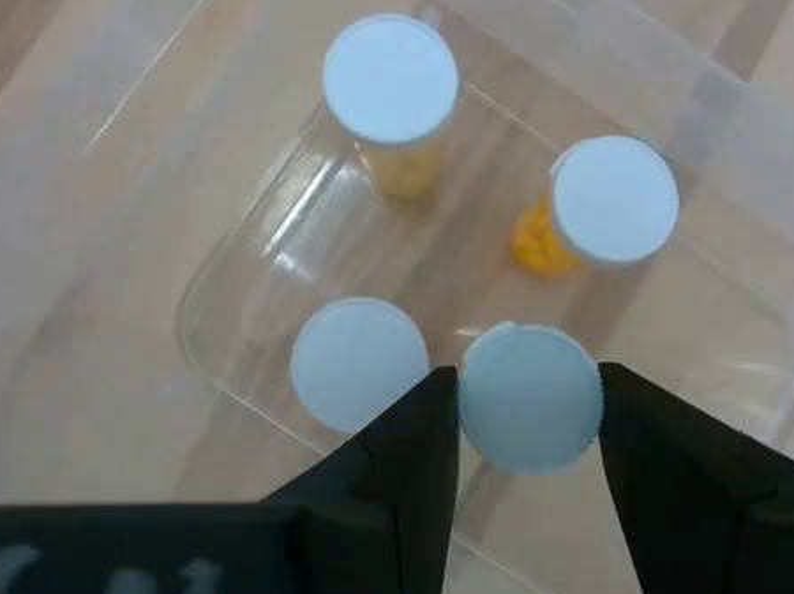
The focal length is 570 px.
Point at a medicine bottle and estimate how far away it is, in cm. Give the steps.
Pixel: (530, 397)
Opposite edges: (531, 325), (531, 473)
Size in pixels = 473 - 325 = 148 px
Physical size: about 2.6 cm
Distance from the camera = focal length * physical size / size in pixels = 570 * 2.6 / 148 = 10.0 cm
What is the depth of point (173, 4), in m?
0.168
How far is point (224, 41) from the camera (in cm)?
16.9
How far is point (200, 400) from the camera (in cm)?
16.9
